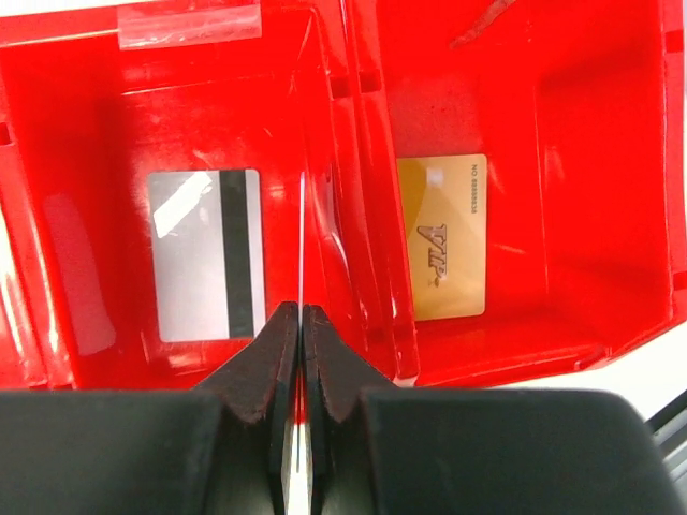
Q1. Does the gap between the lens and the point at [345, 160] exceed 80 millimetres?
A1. Yep.

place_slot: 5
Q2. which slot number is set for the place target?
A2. slot 5

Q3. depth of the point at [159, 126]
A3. The point at [159, 126] sits about 214 millimetres away.

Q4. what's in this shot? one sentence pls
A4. A dark two-fingered gripper is over two red plastic bins, one holding a silver card with a black stripe and the other a gold VIP card.

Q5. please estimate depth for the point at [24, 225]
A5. Around 144 millimetres.

